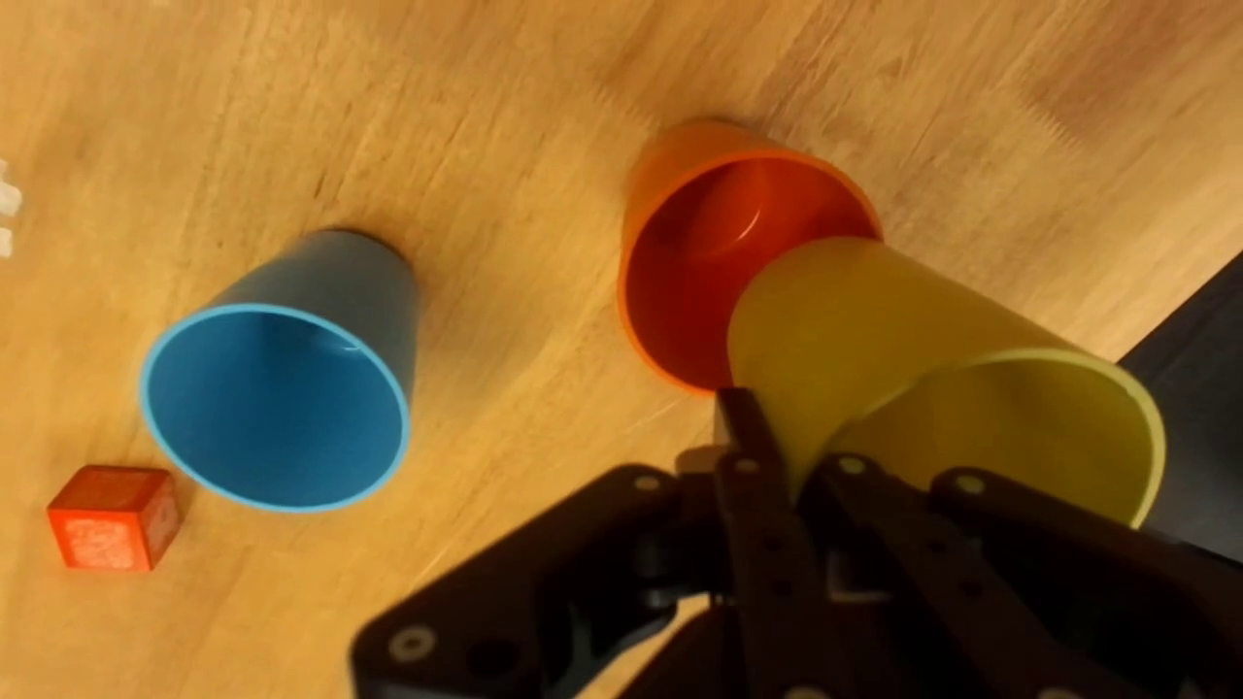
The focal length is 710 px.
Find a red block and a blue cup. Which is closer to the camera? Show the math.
Red block: pixel (114, 515), depth ≈ 30.3 cm
Blue cup: pixel (278, 375), depth ≈ 27.1 cm
Depths: 27.1 < 30.3
Closer: blue cup
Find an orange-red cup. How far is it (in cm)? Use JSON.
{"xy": [735, 197], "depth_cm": 26.9}
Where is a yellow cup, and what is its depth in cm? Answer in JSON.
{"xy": [895, 370], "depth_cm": 13.4}
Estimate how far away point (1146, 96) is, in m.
0.27
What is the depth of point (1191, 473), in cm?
72.2
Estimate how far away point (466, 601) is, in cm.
9.2
